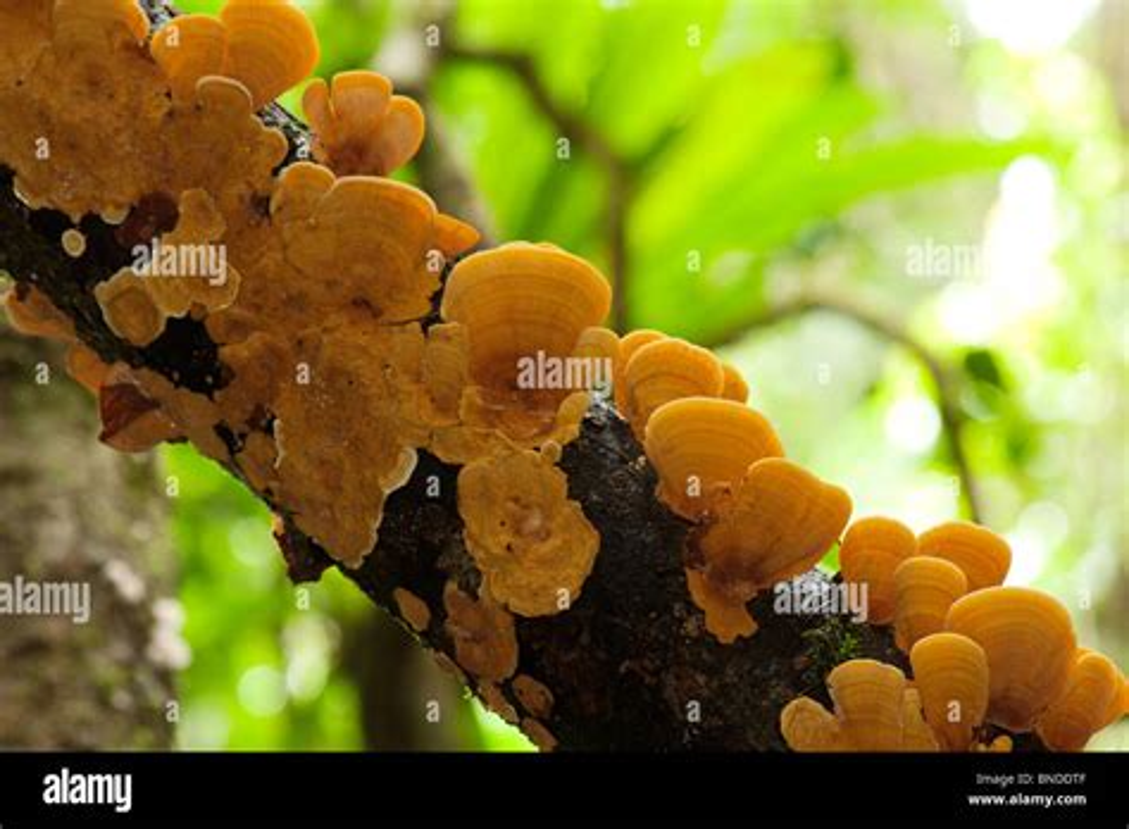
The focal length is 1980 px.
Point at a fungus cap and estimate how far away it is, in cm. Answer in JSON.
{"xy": [763, 541], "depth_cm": 38.0}
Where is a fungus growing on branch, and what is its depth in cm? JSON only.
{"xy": [358, 434], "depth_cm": 39.6}
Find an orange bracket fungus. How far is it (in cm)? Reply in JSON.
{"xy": [522, 346], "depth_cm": 38.6}
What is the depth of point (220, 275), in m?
0.394
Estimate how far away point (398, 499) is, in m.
0.398
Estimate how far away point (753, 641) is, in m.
0.388
